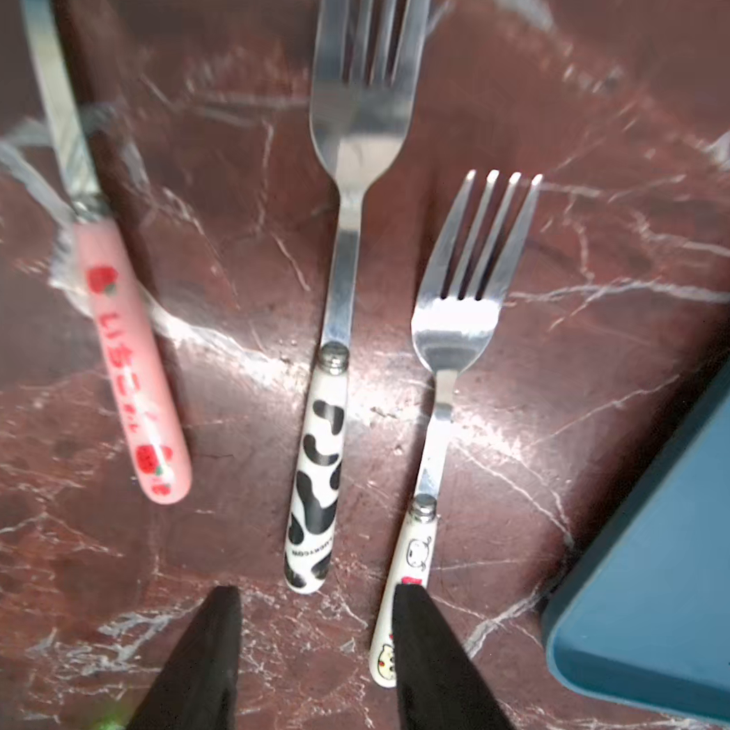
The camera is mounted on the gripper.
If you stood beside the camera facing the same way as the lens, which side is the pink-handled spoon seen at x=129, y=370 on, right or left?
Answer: left
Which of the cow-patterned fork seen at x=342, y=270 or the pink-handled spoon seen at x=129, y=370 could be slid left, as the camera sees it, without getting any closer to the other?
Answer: the pink-handled spoon
